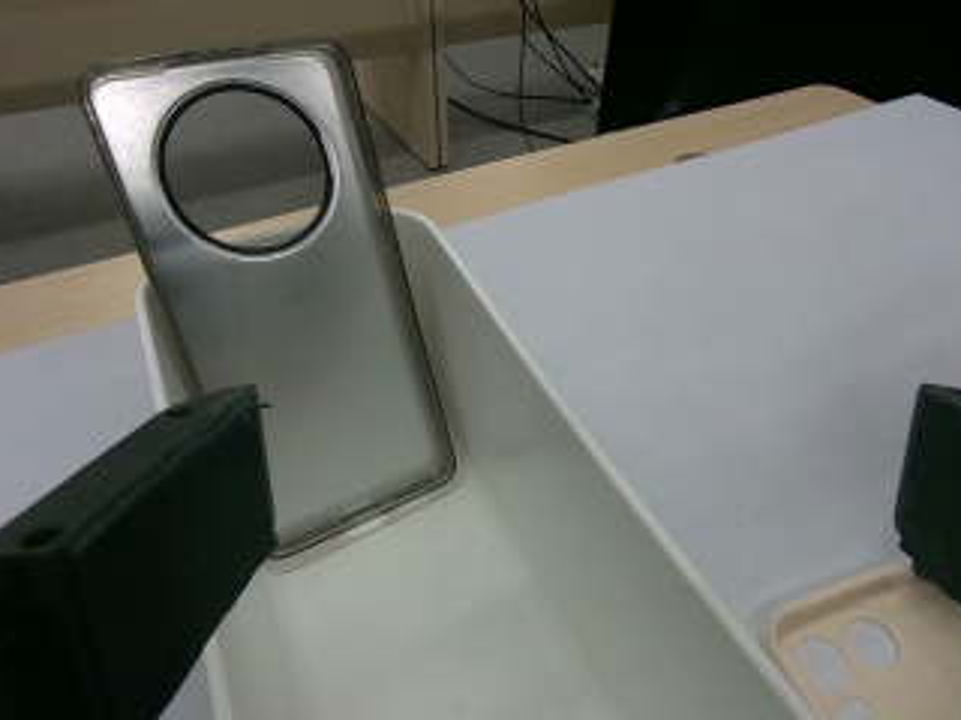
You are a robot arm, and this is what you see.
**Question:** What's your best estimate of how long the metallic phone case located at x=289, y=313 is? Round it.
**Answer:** ~16 cm

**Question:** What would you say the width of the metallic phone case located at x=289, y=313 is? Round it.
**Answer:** ~8 cm

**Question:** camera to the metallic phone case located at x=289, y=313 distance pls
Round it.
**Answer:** ~22 cm

